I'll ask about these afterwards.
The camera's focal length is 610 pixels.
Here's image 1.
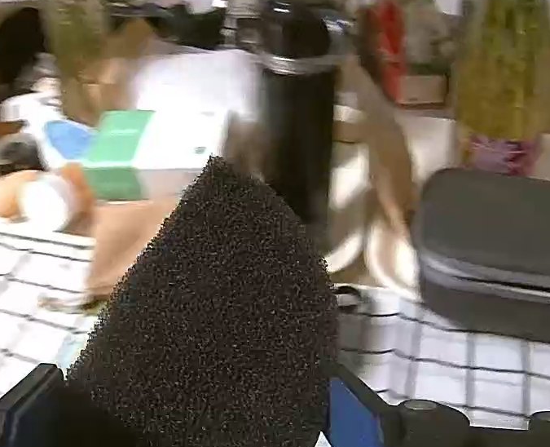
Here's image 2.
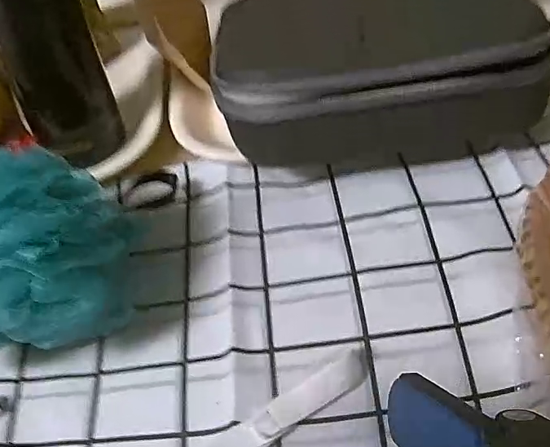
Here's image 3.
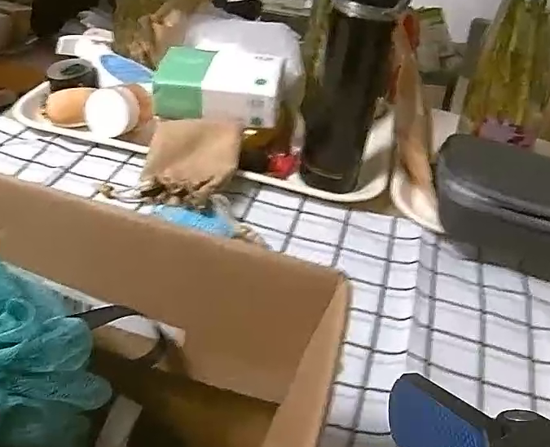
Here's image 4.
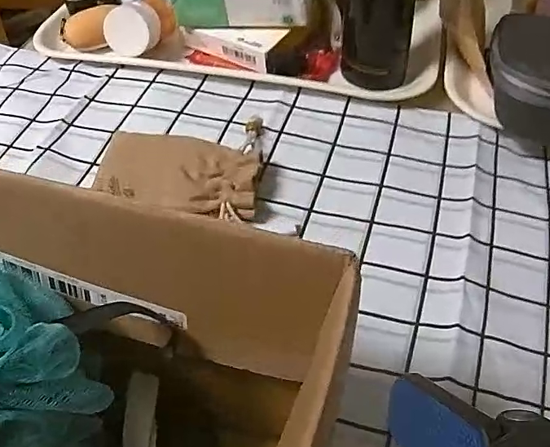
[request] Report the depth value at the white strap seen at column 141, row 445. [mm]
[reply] Approximately 270 millimeters.
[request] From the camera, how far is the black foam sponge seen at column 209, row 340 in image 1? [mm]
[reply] 126 millimeters.
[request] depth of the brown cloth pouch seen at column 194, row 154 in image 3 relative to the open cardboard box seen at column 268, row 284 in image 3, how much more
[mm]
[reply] It's 334 millimeters deeper.
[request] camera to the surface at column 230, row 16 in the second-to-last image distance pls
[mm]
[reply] 803 millimeters.
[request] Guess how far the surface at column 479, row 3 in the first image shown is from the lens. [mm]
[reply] Somewhere near 565 millimeters.
